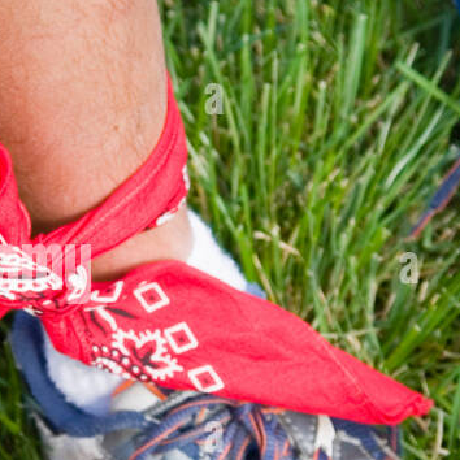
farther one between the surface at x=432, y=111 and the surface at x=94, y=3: The surface at x=432, y=111
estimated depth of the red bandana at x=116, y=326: 97 cm
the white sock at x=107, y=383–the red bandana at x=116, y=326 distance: 8 cm
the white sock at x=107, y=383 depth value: 105 cm
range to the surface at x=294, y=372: 100 cm
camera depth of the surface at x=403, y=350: 109 cm
